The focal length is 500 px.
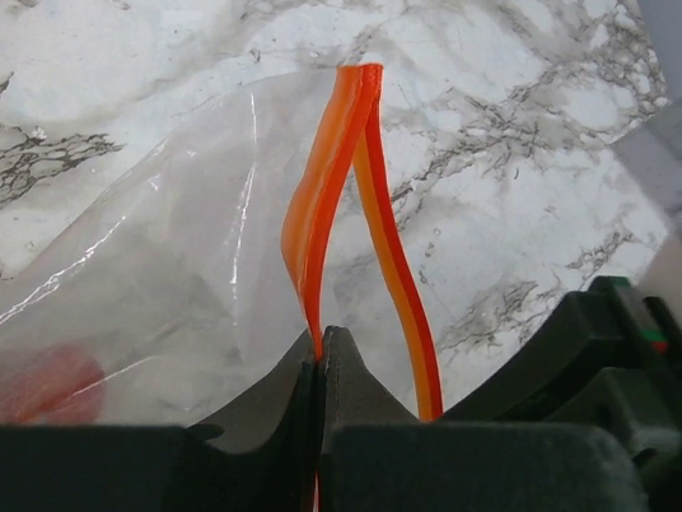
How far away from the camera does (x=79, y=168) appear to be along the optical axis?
254 mm

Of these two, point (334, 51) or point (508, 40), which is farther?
point (508, 40)

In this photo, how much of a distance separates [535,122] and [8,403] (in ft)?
1.36

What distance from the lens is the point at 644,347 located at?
13.4 centimetres

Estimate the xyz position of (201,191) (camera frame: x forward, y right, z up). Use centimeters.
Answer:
(28.3, -7.8, 3.6)

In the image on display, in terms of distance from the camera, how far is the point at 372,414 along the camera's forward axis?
8.1 centimetres

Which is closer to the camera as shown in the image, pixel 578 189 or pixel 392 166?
pixel 392 166

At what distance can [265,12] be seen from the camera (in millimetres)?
321

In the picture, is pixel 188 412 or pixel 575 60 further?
pixel 575 60

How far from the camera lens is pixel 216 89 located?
0.30m

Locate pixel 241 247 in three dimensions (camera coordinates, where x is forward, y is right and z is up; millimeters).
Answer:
(286, -57, 5)

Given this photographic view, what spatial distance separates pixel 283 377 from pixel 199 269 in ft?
0.61

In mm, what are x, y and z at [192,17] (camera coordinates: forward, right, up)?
(298, -87, 140)

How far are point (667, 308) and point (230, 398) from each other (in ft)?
0.69

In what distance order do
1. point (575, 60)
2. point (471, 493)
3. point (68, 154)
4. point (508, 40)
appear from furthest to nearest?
point (575, 60) > point (508, 40) > point (68, 154) > point (471, 493)

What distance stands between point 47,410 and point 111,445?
9.45 inches

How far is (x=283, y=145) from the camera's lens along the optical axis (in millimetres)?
313

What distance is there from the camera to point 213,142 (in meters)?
0.29

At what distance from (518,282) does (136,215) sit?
274mm

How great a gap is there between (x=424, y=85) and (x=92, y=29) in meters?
0.22

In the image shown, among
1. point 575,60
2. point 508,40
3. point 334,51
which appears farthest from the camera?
point 575,60

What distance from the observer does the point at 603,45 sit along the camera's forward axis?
1.618 ft

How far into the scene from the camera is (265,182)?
30.3cm
